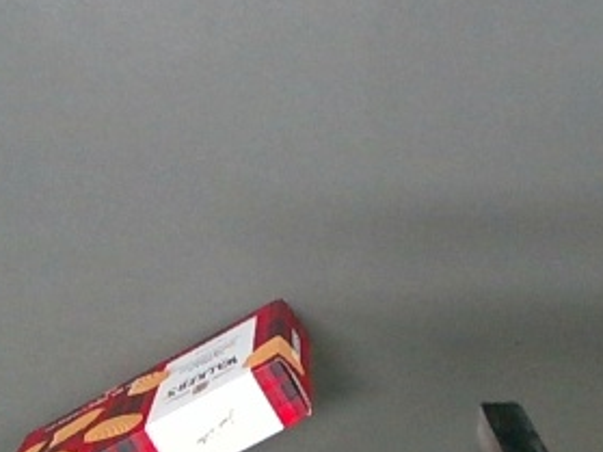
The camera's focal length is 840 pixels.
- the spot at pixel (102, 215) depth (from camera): 55.9 centimeters.
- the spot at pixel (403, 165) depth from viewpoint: 55.2 centimeters.
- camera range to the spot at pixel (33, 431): 59.8 centimeters.
